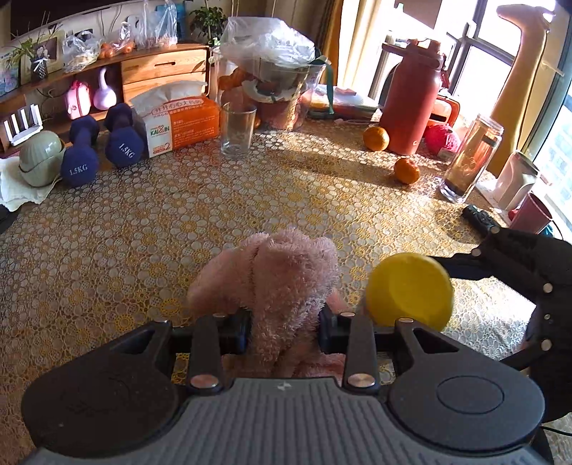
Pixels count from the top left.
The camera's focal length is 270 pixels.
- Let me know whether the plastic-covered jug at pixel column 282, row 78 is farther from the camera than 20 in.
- No.
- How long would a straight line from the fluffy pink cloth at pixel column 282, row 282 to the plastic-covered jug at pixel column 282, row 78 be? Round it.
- Approx. 43 cm.
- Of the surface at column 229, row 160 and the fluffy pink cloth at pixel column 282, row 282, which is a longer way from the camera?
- The surface at column 229, row 160.
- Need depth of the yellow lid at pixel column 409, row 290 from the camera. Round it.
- Approx. 15 cm.
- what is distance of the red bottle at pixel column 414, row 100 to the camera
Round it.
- Approx. 43 cm.
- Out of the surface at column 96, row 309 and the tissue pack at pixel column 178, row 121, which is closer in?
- The surface at column 96, row 309.
